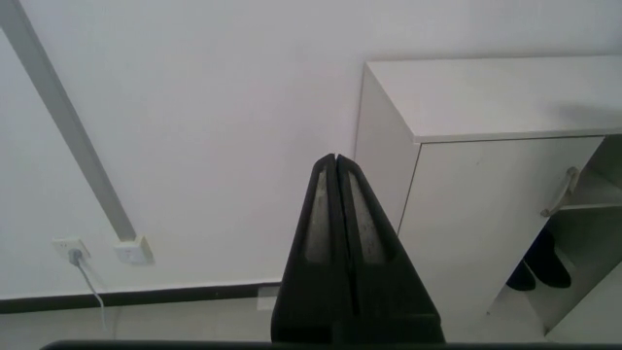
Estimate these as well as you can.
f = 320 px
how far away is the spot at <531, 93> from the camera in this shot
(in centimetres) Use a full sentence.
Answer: From where the picture was taken, the spot at <531, 93> is about 40.7 cm away.
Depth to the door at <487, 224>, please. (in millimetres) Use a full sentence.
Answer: From the lens, the door at <487, 224> is about 416 mm away.
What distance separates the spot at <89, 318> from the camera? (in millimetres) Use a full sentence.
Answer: The spot at <89, 318> appears at a camera distance of 863 mm.
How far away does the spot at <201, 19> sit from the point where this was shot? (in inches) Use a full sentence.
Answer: The spot at <201, 19> lies at roughly 18.3 in from the camera.
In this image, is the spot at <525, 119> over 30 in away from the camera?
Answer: no
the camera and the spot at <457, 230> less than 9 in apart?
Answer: no
